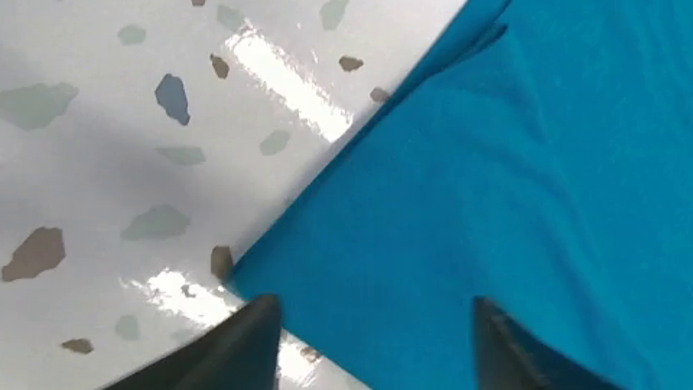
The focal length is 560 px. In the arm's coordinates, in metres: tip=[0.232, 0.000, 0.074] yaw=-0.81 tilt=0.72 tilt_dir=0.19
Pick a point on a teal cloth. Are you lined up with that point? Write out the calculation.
Teal cloth: pixel (625, 168)
Where the gripper would land if it went straight down: (302, 237)
Gap right in the picture ~ 0.162 m
Gap up in the picture ~ 0.015 m
Picture right, in the arm's axes = (cos(yaw), sin(yaw)) = (cos(-0.81), sin(-0.81)) = (0.689, -0.724)
Picture up, in the arm's axes = (-sin(yaw), cos(yaw)) = (0.724, 0.689)
Move = gap right * picture right + gap up * picture up = 0.162 * (0.689, -0.724) + 0.015 * (0.724, 0.689) = (0.122, -0.107) m
Target = tip + move = (0.232, 0.000) + (0.122, -0.107) = (0.354, -0.107) m
Distance to move = sqrt(0.122**2 + (-0.107)**2) = 0.162 m
Lined up (within 0.02 m)? 0.162 >= 0.02, so no
